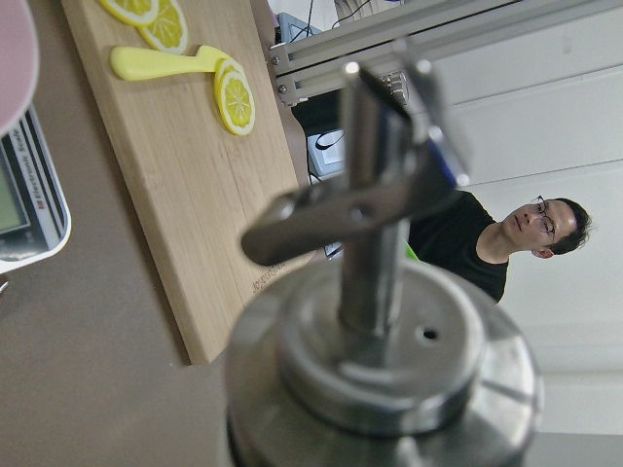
| distance from camera to the surface at <69, 52> | 28.4 centimeters |
| distance from camera to the surface at <150, 217> | 31.3 centimeters |
| distance from camera to the surface at <566, 128> | 214.3 centimeters |
| distance from camera to the surface at <347, 24> | 49.1 centimeters |
| distance from camera to the surface at <555, 240> | 149.5 centimeters |
| distance from camera to the surface at <140, 213> | 31.3 centimeters |
| range the surface at <58, 44> to the surface at <566, 128> | 234.1 centimeters |
| depth reading for the surface at <58, 44> | 27.8 centimeters |
